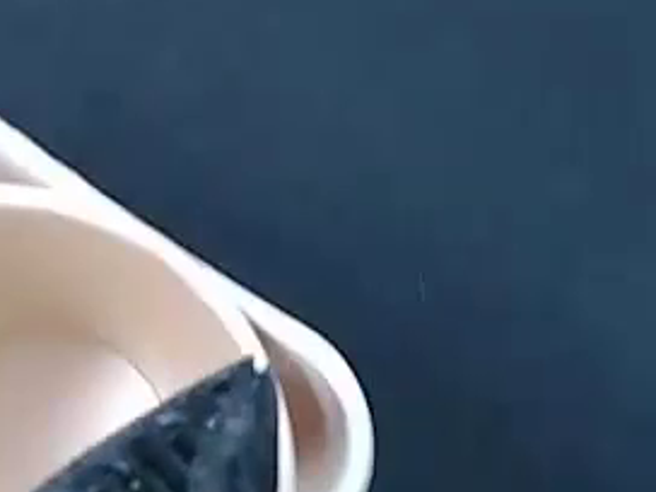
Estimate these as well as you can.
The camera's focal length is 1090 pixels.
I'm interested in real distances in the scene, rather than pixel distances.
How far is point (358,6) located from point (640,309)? 13.6 cm
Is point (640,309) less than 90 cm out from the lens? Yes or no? yes
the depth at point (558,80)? 36.5 cm
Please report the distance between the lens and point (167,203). 31.7 cm
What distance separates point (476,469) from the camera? 33.6 cm
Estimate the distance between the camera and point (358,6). 34.1 cm
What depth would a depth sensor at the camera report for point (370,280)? 33.5 cm
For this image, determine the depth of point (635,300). 36.2 cm
